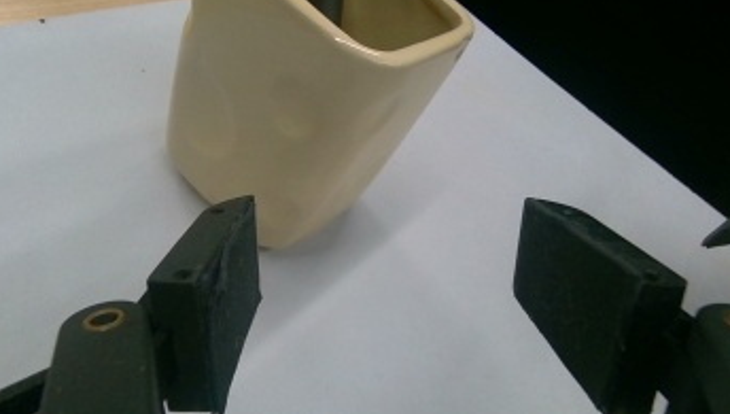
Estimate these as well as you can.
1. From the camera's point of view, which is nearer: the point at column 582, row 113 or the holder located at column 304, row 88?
the holder located at column 304, row 88
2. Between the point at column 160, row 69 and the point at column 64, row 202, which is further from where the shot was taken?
the point at column 160, row 69
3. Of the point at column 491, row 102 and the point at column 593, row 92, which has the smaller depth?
the point at column 491, row 102
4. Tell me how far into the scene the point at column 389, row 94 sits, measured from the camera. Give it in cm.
14.7 cm
